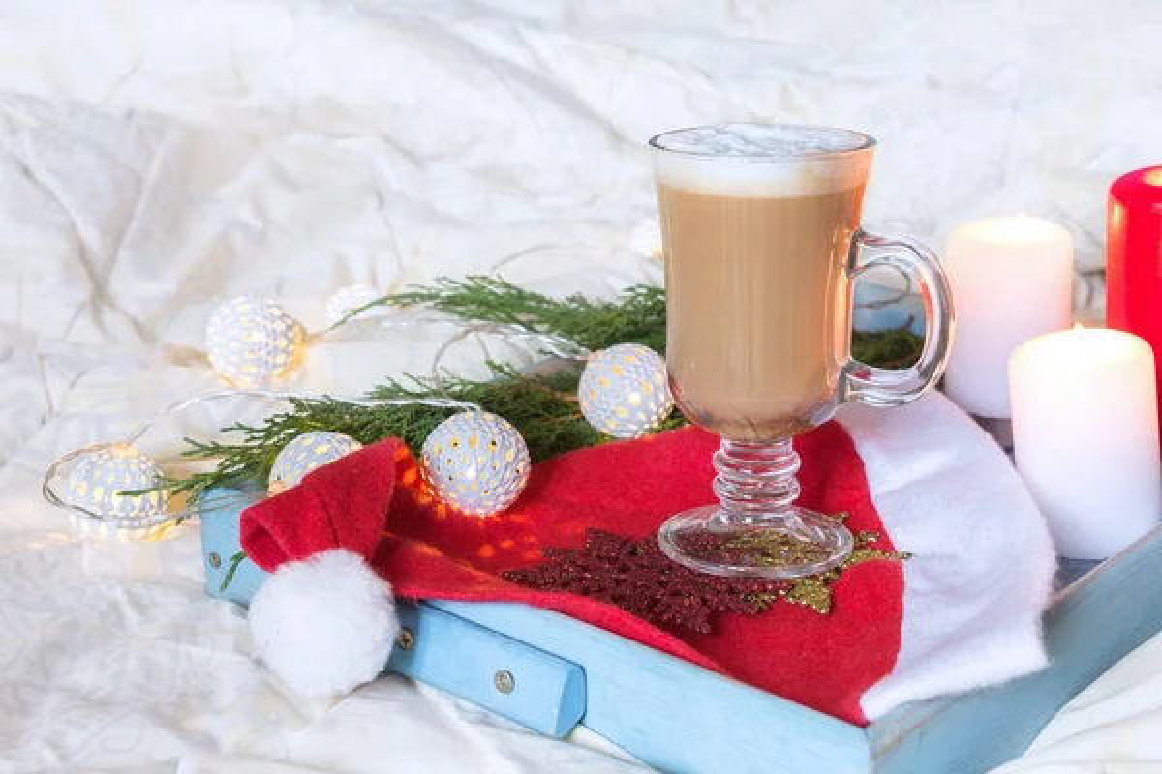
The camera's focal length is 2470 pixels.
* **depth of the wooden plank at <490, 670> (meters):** 0.794
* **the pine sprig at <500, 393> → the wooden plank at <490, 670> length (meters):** 0.193
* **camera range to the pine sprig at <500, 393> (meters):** 0.965
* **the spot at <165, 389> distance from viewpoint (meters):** 1.084
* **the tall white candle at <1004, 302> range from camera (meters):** 0.955
